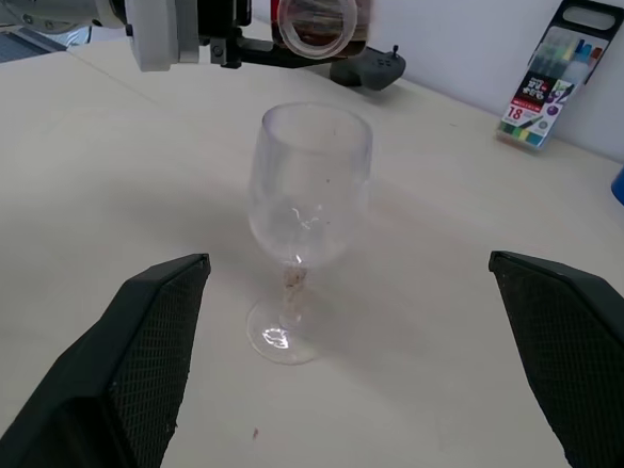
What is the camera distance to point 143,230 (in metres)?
0.38

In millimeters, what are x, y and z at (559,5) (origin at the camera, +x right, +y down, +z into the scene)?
(334, -308, 561)

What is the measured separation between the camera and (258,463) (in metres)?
0.25

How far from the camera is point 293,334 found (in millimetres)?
317

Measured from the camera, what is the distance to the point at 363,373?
30.0cm

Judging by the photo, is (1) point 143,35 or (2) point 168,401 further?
(1) point 143,35

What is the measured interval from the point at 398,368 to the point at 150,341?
266 millimetres

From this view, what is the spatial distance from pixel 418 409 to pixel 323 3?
25.5cm

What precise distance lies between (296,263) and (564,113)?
567 mm

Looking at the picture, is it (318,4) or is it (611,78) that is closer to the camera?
(318,4)

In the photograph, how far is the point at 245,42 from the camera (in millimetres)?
245

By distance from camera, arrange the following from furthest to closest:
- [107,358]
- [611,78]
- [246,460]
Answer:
[611,78] > [246,460] > [107,358]

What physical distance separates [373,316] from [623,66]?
19.83 inches

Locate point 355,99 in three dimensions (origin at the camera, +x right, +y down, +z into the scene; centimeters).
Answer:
(6.8, -20.9, 65.3)

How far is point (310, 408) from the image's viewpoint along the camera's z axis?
27.6cm

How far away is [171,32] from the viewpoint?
18.2cm

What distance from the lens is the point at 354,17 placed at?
0.689 ft

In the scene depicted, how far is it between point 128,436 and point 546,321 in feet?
0.25

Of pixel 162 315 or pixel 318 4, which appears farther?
pixel 318 4

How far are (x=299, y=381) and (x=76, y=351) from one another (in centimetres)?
24.4

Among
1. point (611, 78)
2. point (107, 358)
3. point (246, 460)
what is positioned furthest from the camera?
point (611, 78)

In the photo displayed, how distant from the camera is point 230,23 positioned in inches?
8.91

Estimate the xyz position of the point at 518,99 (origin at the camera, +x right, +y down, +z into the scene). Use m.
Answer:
(0.285, -0.185, 0.576)
